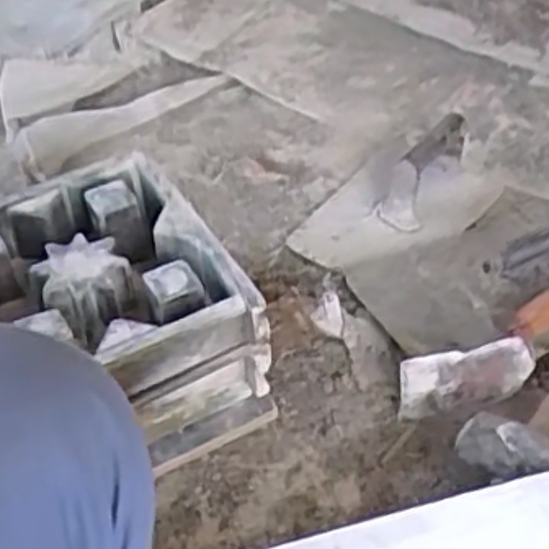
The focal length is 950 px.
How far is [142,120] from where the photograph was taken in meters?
1.16

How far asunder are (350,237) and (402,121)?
0.759ft

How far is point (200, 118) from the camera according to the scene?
1.16m

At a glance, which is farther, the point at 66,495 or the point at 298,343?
the point at 298,343

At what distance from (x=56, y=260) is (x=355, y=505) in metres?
0.32

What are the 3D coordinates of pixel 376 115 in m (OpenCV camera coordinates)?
(0.121, -0.188, 1.148)

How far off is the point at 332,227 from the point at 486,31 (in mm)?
514

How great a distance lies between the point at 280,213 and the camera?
1.04m

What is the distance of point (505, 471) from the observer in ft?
2.41

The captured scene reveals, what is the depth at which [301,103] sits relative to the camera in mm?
1212

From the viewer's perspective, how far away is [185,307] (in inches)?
29.83

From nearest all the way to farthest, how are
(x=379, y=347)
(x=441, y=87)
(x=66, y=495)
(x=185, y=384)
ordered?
1. (x=66, y=495)
2. (x=185, y=384)
3. (x=379, y=347)
4. (x=441, y=87)

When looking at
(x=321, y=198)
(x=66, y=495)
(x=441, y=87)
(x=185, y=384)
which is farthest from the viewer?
(x=441, y=87)

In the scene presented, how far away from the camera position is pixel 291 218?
3.377 feet

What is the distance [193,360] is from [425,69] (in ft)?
2.16

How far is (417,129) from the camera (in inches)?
45.45

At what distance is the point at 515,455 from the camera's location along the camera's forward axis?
73.9 cm

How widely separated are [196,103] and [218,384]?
0.49 meters

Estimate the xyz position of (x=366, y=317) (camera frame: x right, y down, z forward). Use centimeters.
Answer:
(8.8, 4.2, 90.4)

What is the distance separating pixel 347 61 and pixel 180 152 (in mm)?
313

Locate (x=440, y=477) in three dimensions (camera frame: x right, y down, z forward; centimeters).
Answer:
(13.9, 17.0, 78.8)

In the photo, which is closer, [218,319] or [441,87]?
[218,319]

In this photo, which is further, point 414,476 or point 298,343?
point 298,343
